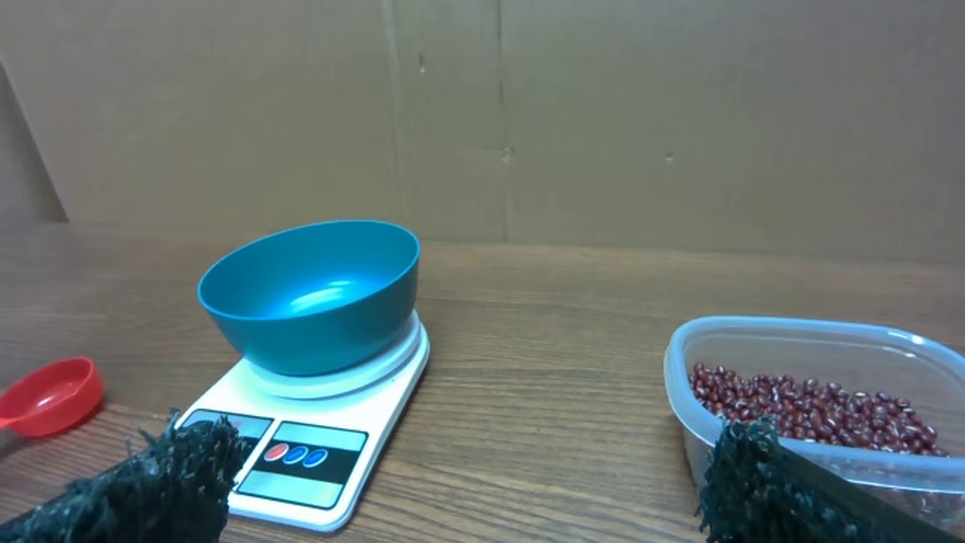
Direction to move the gripper sideways, away from the red button: right.
In order to be centred horizontally, the white scale @ (320, 420) would have to be shifted to the right.
In the image, the sideways direction toward the bright blue bowl @ (306, 294) for the gripper is left.
the on-screen vertical direction for getting the bright blue bowl @ (306, 294) to the red button is down
